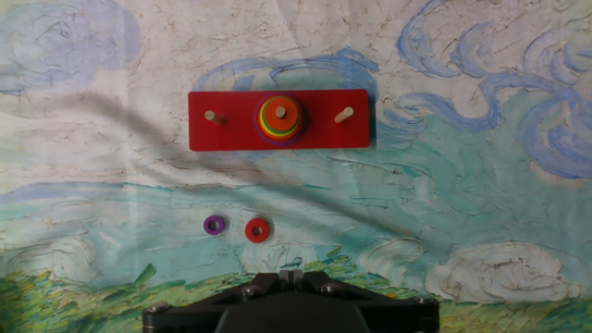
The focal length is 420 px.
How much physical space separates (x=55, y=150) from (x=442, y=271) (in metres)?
0.408

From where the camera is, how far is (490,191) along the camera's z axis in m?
0.436

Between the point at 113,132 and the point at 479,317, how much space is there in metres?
0.416

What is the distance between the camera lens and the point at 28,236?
410 mm

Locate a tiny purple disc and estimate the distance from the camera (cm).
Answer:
(215, 223), 42.0 cm

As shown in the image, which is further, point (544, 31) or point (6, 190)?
point (544, 31)

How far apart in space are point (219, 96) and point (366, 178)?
0.170m

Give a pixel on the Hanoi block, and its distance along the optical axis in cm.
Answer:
(257, 230), 42.2 cm

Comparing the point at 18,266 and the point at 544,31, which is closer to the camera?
the point at 18,266

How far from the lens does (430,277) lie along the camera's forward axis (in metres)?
0.430

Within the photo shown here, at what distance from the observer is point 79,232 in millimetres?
413

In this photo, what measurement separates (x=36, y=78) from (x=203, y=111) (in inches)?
6.61

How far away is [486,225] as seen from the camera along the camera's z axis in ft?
1.426

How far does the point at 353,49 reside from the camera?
0.432m

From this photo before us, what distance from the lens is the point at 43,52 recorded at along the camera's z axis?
41.6cm

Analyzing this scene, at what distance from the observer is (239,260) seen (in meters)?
0.421

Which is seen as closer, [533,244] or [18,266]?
[18,266]

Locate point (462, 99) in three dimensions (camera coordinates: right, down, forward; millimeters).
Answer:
(170, -66, 436)

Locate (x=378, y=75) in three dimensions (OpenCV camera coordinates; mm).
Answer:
(83, -90, 433)
